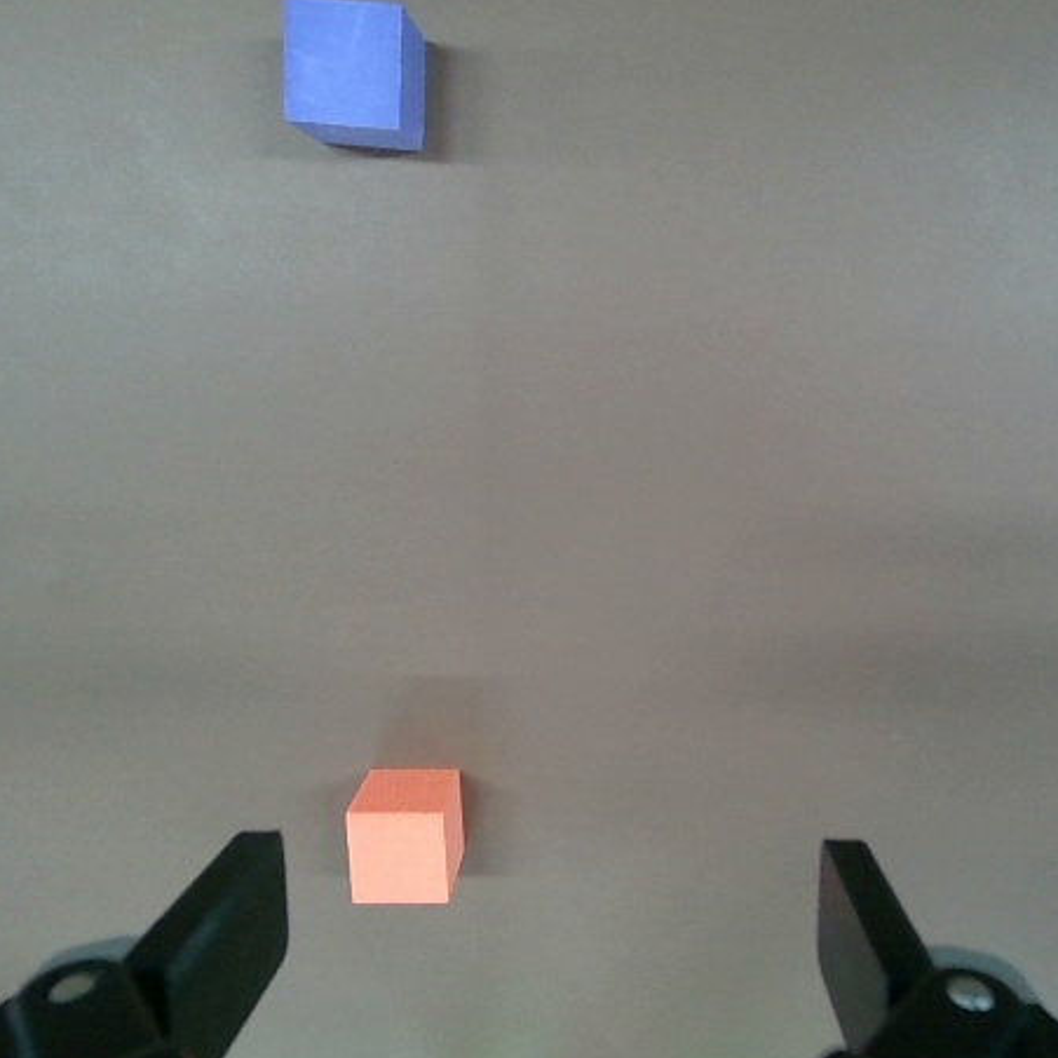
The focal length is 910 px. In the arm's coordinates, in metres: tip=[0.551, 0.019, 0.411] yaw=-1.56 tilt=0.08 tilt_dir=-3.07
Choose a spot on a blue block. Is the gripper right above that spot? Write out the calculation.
Blue block: pixel (357, 52)
Spot straight below the gripper: (593, 492)
Offset right in the picture ≈ -0.114 m
Offset up in the picture ≈ 0.239 m
Picture right, in the arm's axes = (cos(yaw), sin(yaw)) = (cos(-1.56), sin(-1.56)) = (0.011, -1.000)
Picture up, in the arm's axes = (-sin(yaw), cos(yaw)) = (1.000, 0.011)
Move = offset right × picture right + offset up × picture up = -0.114 × (0.011, -1.000) + 0.239 × (1.000, 0.011) = (0.238, 0.117) m
Goal = tip + move = (0.551, 0.019) + (0.238, 0.117) = (0.789, 0.136) m
Length of the move = √(0.238² + 0.117²) = 0.265 m
Lined up (within 0.02 m)? 0.265 ≥ 0.02, so no
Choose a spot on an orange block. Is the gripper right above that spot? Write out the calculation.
Orange block: pixel (404, 824)
Spot straight below the gripper: (593, 492)
Offset right in the picture ≈ -0.118 m
Offset up in the picture ≈ -0.197 m
Picture right, in the arm's axes = (cos(yaw), sin(yaw)) = (cos(-1.56), sin(-1.56)) = (0.011, -1.000)
Picture up, in the arm's axes = (-sin(yaw), cos(yaw)) = (1.000, 0.011)
Move = offset right × picture right + offset up × picture up = -0.118 × (0.011, -1.000) + (-0.197) × (1.000, 0.011) = (-0.198, 0.116) m
Goal = tip + move = (0.551, 0.019) + (-0.198, 0.116) = (0.353, 0.135) m
Length of the move = √((-0.198)² + 0.116²) = 0.229 m
Lined up (within 0.02 m)? 0.229 ≥ 0.02, so no
